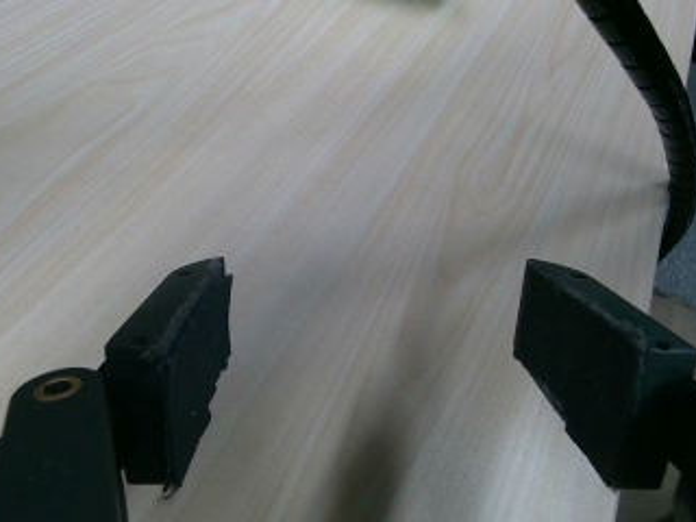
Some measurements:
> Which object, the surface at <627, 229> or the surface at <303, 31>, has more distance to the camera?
surface at <303, 31>
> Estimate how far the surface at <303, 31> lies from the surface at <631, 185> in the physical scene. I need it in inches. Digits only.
7.2
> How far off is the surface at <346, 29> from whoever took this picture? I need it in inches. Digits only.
10.3
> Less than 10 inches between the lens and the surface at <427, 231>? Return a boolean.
true
